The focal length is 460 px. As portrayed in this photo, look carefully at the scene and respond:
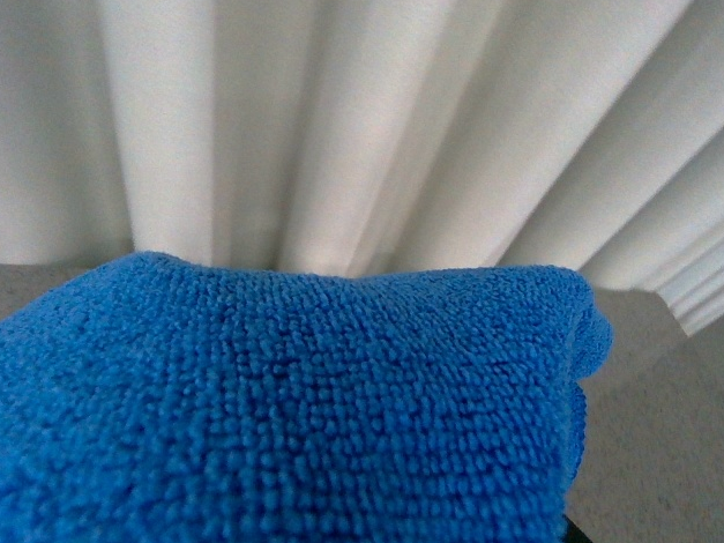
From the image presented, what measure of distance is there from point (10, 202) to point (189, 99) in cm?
18.4

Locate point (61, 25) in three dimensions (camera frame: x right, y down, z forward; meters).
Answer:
(-0.194, -0.159, 0.297)

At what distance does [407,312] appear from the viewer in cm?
8.1

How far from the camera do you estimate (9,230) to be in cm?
38.5

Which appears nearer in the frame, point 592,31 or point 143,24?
point 143,24

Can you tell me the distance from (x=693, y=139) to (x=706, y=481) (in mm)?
348

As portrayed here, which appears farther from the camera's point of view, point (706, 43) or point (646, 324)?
point (646, 324)

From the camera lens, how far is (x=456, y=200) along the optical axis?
0.469 meters

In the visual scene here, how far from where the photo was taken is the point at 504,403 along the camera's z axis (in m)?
0.068

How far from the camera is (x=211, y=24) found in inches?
11.05

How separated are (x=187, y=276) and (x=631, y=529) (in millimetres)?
492

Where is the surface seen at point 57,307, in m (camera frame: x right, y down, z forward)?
(-0.052, 0.006, 0.077)

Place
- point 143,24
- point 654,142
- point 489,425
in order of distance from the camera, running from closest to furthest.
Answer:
1. point 489,425
2. point 143,24
3. point 654,142

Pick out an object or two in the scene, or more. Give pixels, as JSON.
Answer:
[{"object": "towel", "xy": [292, 402]}]

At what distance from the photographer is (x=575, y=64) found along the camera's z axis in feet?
1.146

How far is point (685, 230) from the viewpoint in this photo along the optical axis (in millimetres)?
528

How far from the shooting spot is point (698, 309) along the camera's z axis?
64.1 cm

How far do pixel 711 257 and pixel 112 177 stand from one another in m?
0.674
